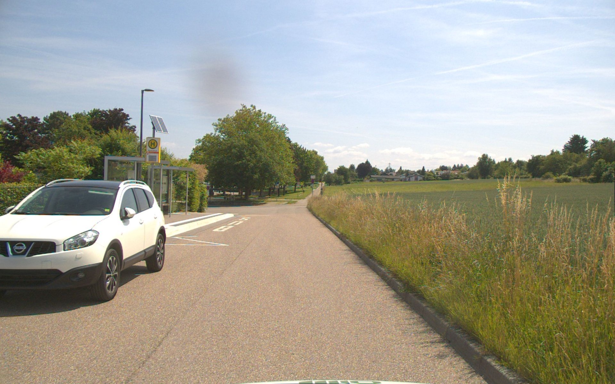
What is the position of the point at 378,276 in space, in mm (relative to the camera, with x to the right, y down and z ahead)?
(1207, 1530, 9526)

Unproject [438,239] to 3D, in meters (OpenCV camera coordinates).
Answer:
(1.83, 0.71, 7.53)

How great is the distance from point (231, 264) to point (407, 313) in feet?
17.6

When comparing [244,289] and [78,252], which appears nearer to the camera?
[78,252]

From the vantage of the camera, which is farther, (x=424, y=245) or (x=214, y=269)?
(x=214, y=269)

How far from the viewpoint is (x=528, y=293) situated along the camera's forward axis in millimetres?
4799

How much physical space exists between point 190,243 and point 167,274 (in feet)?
20.1

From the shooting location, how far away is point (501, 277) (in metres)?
5.11

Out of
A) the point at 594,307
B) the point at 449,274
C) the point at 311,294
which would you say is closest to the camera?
the point at 594,307

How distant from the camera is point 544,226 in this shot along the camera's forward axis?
8.98m

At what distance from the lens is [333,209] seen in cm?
2557

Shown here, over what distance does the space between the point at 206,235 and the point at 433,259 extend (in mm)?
12760

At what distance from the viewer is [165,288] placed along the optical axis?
8.12 meters

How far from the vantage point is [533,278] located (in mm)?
4997

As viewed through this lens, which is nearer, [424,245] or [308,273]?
[424,245]

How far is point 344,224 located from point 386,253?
9608 mm

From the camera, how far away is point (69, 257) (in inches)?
255

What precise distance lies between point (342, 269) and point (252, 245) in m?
5.30

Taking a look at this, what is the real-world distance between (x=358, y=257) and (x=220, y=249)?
157 inches

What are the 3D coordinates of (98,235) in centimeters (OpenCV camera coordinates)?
(-283, 58, 685)

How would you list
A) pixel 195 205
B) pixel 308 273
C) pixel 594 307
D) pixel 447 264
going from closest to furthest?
pixel 594 307
pixel 447 264
pixel 308 273
pixel 195 205

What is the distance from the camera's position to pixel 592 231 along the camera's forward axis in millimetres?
6985

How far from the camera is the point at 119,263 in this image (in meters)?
7.43
